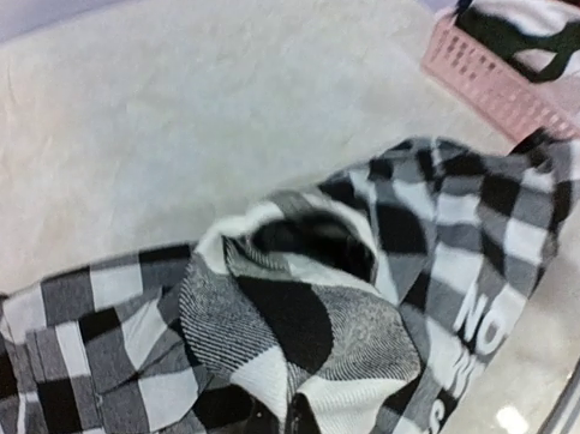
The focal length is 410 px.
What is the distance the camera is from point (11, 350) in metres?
0.233

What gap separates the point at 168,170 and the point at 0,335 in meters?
0.202

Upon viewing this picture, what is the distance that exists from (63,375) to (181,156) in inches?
8.61

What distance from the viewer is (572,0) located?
16.10 inches

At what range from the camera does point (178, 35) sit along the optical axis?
0.464m

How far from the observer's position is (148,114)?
38.5 cm

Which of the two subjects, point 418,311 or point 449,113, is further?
point 449,113

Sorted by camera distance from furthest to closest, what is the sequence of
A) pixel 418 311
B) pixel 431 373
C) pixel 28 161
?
pixel 28 161 > pixel 418 311 > pixel 431 373

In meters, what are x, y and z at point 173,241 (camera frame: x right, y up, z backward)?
(-0.094, -0.020, -0.321)

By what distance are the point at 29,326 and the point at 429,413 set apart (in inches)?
11.19

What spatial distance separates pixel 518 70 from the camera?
19.35 inches

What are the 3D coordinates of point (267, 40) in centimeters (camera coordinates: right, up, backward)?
(-2.9, 22.7, -49.0)

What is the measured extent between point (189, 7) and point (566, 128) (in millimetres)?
522

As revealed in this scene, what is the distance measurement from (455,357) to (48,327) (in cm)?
29.3

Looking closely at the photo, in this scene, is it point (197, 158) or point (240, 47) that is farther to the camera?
point (240, 47)

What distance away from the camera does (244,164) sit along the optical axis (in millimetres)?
377

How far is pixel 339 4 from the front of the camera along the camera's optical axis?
58.5 cm

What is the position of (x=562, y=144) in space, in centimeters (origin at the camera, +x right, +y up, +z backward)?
(24.4, 6.2, -30.6)

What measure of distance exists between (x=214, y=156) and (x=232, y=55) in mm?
161

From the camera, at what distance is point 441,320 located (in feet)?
0.895

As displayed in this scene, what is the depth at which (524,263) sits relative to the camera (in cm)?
31.1

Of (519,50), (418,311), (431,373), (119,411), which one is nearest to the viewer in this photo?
(119,411)

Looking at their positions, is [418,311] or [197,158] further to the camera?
[197,158]
